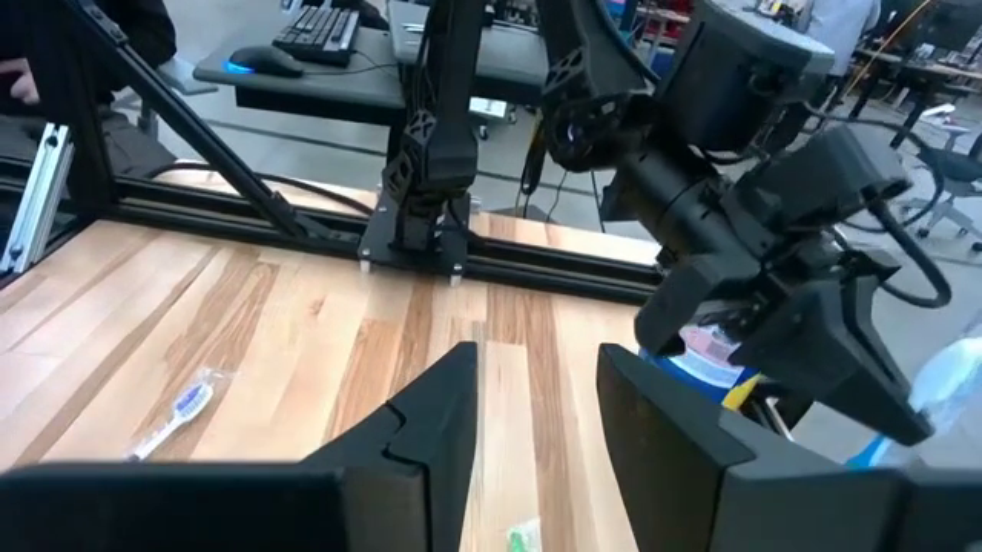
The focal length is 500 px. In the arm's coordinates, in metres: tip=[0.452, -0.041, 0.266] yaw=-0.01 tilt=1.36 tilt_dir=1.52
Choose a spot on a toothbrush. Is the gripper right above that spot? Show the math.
Toothbrush: at (192, 400)
Going straight down, the gripper lands: below the image
Offset right in the image ≈ -0.194 m
Offset up in the image ≈ 0.187 m
Image right, in the arm's axes = (cos(yaw), sin(yaw)) = (cos(-0.01), sin(-0.01)) = (1.000, -0.010)
Image up, in the arm's axes = (-sin(yaw), cos(yaw)) = (0.010, 1.000)
Move = offset right × image right + offset up × image up = -0.194 × (1.000, -0.010) + 0.187 × (0.010, 1.000) = (-0.192, 0.189) m
Goal = tip + move = (0.452, -0.041) + (-0.192, 0.189) = (0.260, 0.148) m
Distance to move = √((-0.192)² + 0.189²) = 0.269 m
Lined up (within 0.02 m)? 0.269 ≥ 0.02, so no
